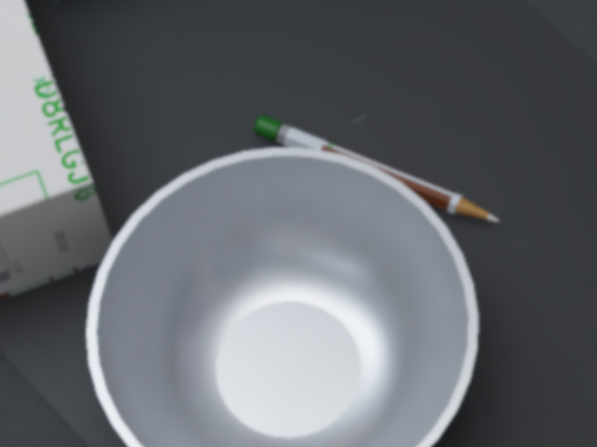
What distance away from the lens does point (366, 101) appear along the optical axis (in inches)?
30.96

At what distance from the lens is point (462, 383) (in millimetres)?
690

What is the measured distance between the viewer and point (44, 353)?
0.752 meters

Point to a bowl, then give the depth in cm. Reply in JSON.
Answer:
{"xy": [282, 331], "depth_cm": 74.7}

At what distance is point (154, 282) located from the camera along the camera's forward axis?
73.6 cm

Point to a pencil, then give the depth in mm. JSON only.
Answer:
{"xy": [415, 183], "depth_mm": 764}

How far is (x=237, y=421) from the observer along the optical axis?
734 mm

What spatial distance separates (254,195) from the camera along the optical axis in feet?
2.431
